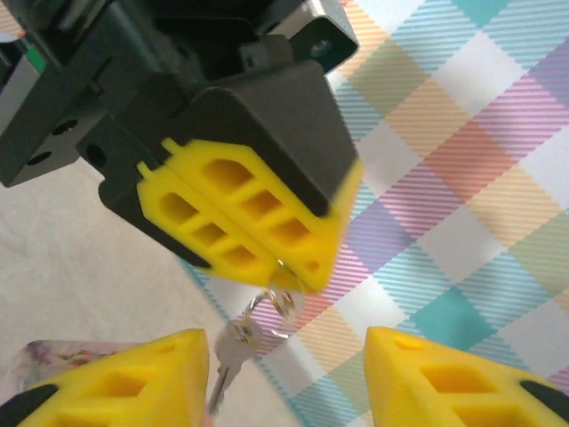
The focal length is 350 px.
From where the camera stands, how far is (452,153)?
1.697 feet

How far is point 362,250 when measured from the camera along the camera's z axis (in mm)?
571

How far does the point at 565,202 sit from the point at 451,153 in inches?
6.42

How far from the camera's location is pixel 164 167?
7.8 cm

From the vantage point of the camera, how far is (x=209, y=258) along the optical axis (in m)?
0.097

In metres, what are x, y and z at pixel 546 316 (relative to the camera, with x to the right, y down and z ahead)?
(0.381, 0.145, 0.496)

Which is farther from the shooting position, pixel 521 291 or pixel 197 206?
pixel 521 291

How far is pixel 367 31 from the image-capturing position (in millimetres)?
543

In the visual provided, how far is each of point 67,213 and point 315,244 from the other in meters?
0.545

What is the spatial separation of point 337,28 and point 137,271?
506mm

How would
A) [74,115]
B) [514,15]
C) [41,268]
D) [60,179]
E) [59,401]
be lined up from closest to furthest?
[59,401] < [74,115] < [41,268] < [514,15] < [60,179]

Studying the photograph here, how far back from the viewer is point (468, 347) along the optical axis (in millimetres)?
531

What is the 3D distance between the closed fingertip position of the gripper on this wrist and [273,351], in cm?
58.2

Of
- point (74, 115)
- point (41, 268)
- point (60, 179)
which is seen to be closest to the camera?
point (74, 115)

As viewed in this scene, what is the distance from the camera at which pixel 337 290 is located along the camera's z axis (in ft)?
1.931

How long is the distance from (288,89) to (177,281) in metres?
0.569

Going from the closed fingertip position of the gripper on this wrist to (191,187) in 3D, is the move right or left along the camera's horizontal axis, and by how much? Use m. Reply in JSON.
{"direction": "left", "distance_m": 0.022}

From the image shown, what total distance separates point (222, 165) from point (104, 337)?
1.446ft

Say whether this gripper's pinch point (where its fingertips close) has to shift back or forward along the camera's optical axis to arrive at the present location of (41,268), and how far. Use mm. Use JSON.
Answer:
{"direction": "forward", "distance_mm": 340}

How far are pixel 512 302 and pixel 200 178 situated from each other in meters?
0.576

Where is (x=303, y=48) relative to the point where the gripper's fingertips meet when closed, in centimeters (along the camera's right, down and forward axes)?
(0.8, -10.3, 5.0)

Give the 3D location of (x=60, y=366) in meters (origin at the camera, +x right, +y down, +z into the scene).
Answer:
(-0.184, 0.127, 0.289)

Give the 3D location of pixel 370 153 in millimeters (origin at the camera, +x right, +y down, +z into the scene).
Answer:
(143, -97, 555)

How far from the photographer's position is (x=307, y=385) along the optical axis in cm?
61.8

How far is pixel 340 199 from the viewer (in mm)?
86

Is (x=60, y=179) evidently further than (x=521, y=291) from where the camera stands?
Yes

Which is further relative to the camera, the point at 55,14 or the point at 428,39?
the point at 428,39
